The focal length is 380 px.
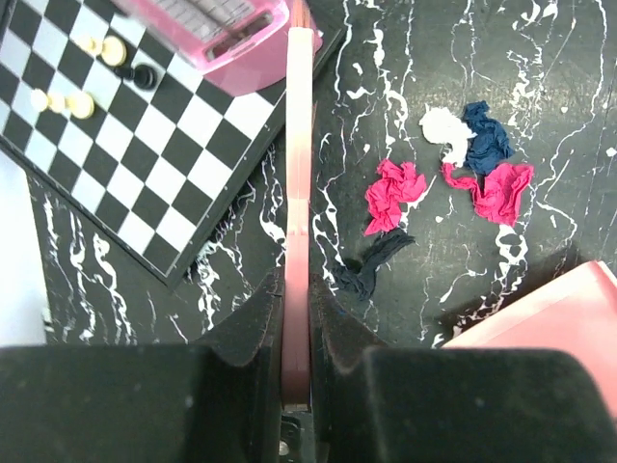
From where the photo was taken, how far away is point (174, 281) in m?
0.41

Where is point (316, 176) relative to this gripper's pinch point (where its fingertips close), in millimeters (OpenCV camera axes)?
(16, -73, 208)

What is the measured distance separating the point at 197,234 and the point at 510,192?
11.40 inches

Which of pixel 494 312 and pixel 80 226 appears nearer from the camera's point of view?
pixel 494 312

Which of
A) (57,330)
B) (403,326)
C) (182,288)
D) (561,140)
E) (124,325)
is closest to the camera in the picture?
(561,140)

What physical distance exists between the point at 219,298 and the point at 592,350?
1.176 ft

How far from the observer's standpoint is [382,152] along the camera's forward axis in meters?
0.34

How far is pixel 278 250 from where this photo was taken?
1.267 ft

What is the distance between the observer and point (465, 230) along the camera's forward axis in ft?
1.09

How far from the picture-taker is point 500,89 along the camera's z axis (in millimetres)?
301

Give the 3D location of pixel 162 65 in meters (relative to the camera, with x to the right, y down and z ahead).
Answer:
(-0.130, -0.158, 0.350)

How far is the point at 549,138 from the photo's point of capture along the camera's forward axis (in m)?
0.30

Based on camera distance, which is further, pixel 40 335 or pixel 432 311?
pixel 40 335

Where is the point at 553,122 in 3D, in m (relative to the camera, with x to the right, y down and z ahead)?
(0.200, -0.089, 0.296)

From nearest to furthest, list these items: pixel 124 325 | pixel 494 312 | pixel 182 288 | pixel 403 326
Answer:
pixel 494 312, pixel 403 326, pixel 182 288, pixel 124 325

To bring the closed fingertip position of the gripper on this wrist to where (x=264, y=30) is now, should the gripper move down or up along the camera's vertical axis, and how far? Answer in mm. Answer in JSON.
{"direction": "up", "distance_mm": 158}

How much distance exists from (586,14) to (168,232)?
0.40 m

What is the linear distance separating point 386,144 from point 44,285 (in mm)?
463

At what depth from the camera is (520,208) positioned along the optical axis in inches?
12.48

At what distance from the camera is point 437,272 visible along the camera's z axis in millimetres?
348

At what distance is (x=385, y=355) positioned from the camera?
1.42 inches

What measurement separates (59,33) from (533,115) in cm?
44.6

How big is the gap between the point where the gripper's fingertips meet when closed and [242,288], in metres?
0.27

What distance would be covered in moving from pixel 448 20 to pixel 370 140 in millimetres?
111

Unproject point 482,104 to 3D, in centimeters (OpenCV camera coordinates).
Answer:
(14.8, -10.6, 30.5)

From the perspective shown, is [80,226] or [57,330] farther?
[57,330]

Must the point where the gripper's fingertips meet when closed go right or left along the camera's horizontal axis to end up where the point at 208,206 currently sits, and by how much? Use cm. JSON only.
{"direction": "left", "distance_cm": 8.9}
